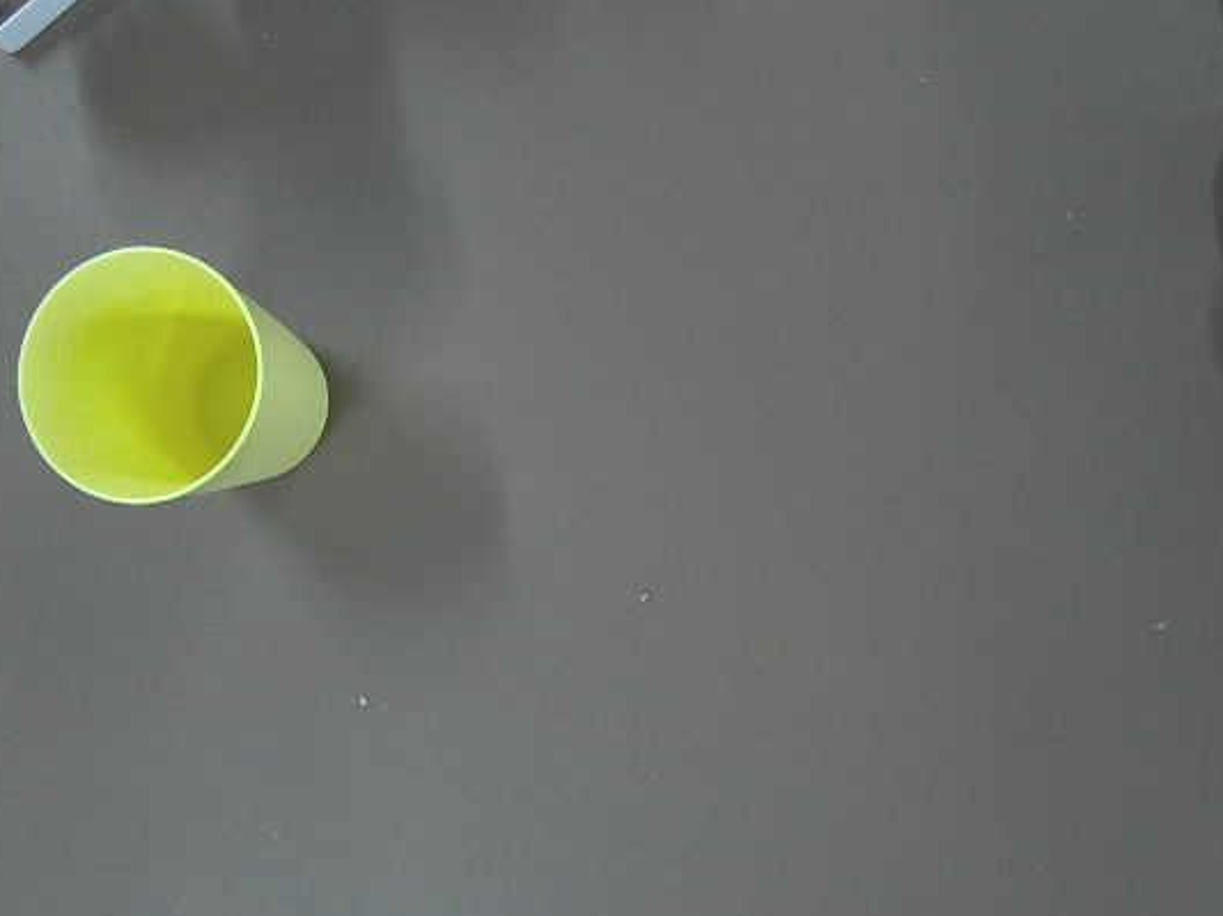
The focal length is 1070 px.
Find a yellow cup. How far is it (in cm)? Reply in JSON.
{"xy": [161, 386], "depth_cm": 36.8}
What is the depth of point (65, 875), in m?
0.39
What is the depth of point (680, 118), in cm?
37.5
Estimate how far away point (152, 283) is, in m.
0.33
